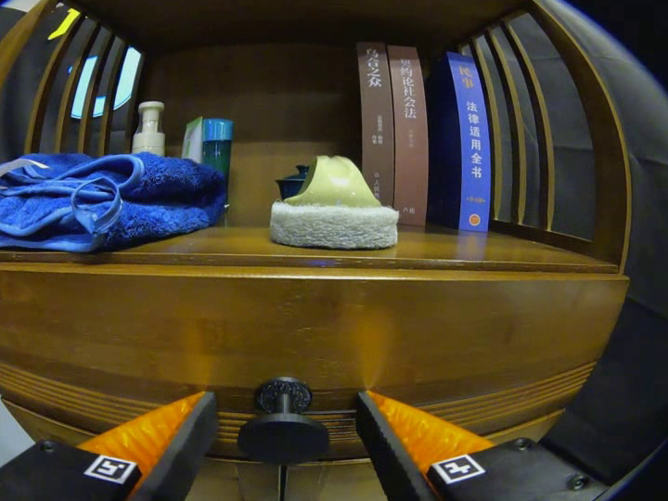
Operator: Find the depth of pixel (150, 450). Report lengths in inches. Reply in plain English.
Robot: In this image, the depth of pixel (150, 450) is roughly 3 inches.
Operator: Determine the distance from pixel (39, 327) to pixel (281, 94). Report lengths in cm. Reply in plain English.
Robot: Pixel (39, 327) and pixel (281, 94) sit about 48 centimeters from each other.
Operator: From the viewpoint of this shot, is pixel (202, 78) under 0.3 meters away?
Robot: no
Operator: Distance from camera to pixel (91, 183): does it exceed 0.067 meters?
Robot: yes
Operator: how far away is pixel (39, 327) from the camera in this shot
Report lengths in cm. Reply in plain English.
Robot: The distance from the camera to pixel (39, 327) is 10 centimeters.
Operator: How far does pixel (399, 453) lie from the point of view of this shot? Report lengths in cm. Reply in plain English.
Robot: The camera sees pixel (399, 453) at a depth of 8 centimeters.
